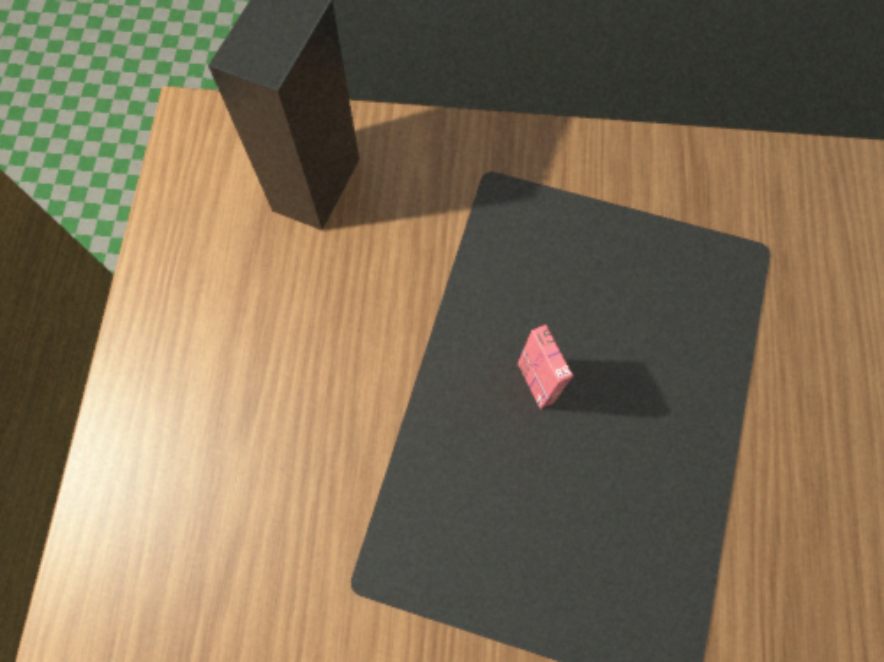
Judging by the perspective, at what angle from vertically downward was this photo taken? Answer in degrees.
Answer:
19 degrees.
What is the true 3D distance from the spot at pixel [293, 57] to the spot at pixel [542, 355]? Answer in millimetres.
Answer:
202 mm.
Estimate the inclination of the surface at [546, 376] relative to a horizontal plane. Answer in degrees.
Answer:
89 degrees.
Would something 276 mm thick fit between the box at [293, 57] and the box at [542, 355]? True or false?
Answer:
False.
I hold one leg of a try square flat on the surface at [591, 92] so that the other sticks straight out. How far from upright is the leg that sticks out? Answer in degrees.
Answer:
90 degrees.
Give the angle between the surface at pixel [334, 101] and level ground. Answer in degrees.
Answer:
90 degrees.
